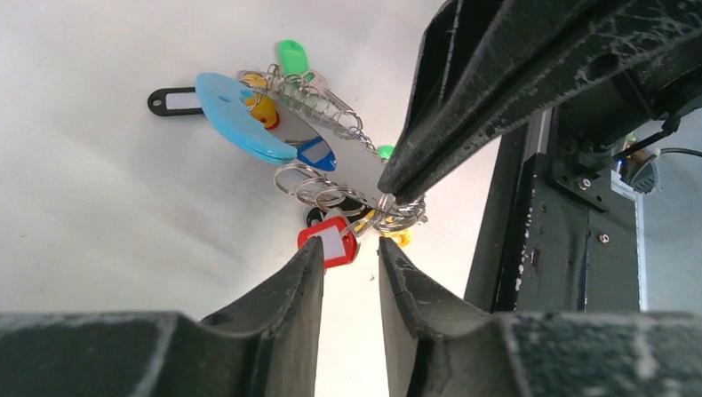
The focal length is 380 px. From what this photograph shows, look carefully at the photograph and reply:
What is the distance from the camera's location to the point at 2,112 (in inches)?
9.08

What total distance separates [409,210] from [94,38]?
260 mm

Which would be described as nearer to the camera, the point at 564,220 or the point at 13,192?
the point at 13,192

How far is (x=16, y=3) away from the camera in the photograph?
0.266 meters

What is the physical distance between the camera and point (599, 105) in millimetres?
358

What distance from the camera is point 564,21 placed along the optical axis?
109mm

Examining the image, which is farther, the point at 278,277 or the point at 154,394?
the point at 278,277

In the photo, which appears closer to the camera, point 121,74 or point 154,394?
point 154,394

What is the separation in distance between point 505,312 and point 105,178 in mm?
287

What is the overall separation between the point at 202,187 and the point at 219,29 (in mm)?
145

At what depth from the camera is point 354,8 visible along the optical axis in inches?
15.01

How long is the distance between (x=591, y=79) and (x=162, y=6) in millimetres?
314

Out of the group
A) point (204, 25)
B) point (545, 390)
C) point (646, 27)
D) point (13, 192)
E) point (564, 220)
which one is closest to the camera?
point (545, 390)

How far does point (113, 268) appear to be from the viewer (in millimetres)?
213

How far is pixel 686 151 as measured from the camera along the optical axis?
0.452 metres

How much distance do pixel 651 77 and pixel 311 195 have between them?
0.310 meters

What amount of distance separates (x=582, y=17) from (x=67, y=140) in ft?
0.892

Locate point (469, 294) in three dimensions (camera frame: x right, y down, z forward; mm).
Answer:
(90, 73, 289)

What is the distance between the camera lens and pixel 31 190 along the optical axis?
21.7 cm

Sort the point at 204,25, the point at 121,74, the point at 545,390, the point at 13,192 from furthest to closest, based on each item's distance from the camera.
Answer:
the point at 204,25 > the point at 121,74 > the point at 13,192 > the point at 545,390

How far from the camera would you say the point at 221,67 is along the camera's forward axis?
296 millimetres

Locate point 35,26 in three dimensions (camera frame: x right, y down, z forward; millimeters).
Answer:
(-214, -117, 263)

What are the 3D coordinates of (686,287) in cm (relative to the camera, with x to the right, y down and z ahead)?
(32.0, 8.5, 35.7)
